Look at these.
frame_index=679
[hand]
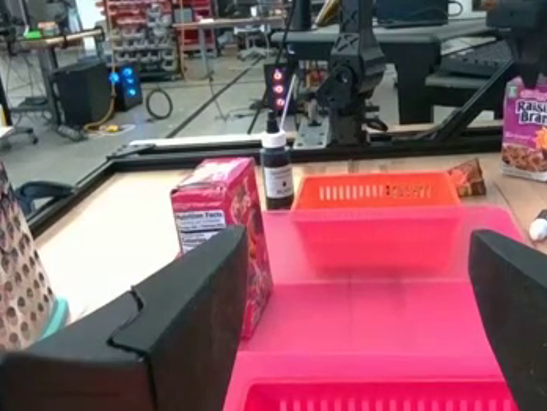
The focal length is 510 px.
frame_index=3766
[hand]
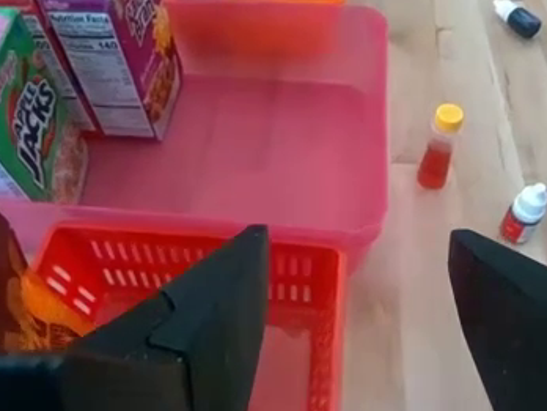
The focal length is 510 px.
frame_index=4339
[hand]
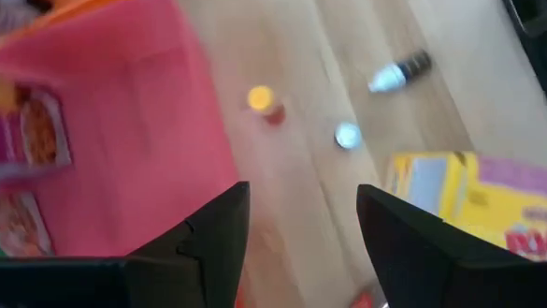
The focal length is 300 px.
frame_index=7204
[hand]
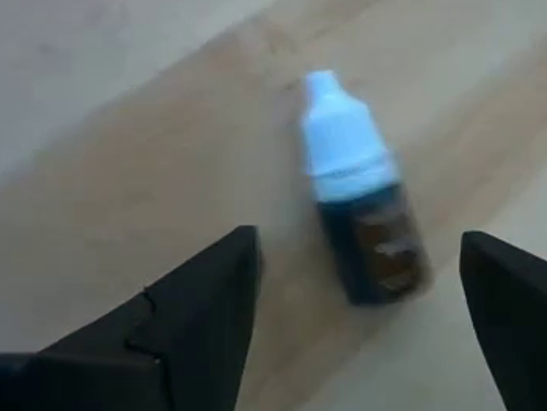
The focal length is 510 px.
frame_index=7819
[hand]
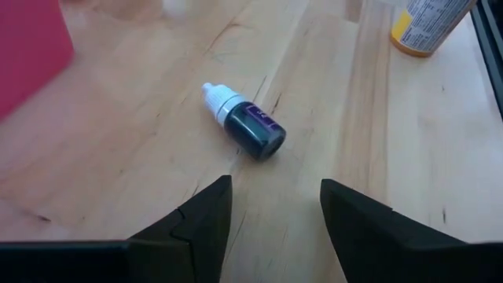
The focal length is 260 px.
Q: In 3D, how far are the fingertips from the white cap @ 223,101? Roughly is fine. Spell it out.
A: five centimetres
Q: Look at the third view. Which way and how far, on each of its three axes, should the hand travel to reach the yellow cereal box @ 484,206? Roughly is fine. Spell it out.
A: right seven centimetres, down one centimetre, forward one centimetre
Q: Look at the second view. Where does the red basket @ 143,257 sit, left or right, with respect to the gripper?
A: left
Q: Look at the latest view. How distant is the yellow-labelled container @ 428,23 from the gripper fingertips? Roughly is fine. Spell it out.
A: sixteen centimetres
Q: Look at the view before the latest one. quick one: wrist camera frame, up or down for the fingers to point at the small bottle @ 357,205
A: up
